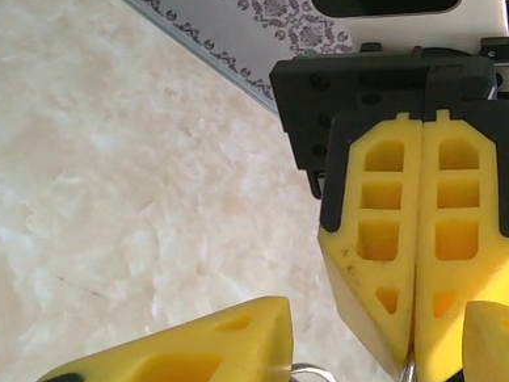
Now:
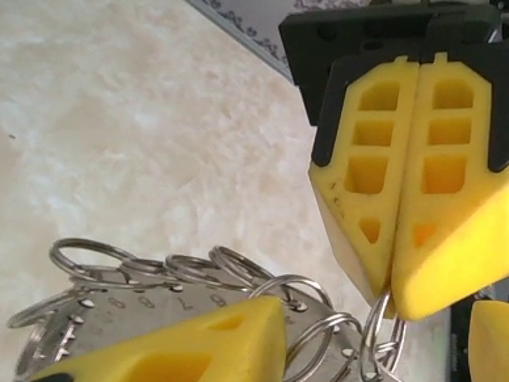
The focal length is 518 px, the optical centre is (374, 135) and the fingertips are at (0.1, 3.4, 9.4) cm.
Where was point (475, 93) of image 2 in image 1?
[480, 153]
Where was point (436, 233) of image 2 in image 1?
[455, 302]
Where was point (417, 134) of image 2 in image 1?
[427, 197]
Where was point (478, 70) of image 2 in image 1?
[481, 129]
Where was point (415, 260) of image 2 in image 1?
[436, 331]
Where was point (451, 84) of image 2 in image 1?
[456, 144]
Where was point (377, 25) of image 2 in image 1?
[372, 76]
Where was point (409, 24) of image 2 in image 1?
[406, 75]
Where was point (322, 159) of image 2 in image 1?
[331, 224]
